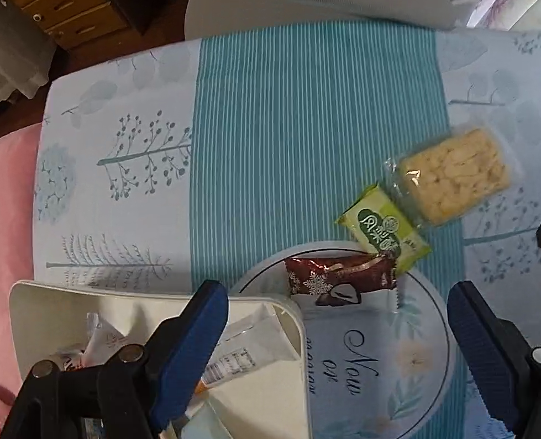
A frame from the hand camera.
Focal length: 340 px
Operator: How far away does the spot at (475, 196) sit from the point where this was shot?
A. 23 cm B. 103 cm C. 49 cm
Robot: A. 23 cm
Operator: Give me the direct distance from the spot at (251, 246) to the spot at (137, 354).
A. 10 cm B. 20 cm
Robot: B. 20 cm
Operator: So how far away from us is the spot at (512, 170) in this picture?
A. 11 cm B. 7 cm C. 25 cm D. 16 cm
Robot: C. 25 cm
Operator: Which is nearer to us in this shot, the spot at (251, 246) or the spot at (137, 354)?
A. the spot at (251, 246) B. the spot at (137, 354)
Robot: B. the spot at (137, 354)
Operator: What's the z-distance of the spot at (103, 226) from the camera?
A. 31 cm B. 9 cm C. 5 cm D. 16 cm
Robot: A. 31 cm
Operator: Compute the depth of the spot at (154, 141) in camera coordinates.
A. 31 cm B. 49 cm
Robot: A. 31 cm
Operator: What distance is the spot at (349, 90) from the camera at?
A. 44 cm B. 28 cm
Robot: B. 28 cm
Operator: Using depth, how far is the spot at (103, 226) from the spot at (349, 90)?
A. 15 cm B. 27 cm
Robot: B. 27 cm
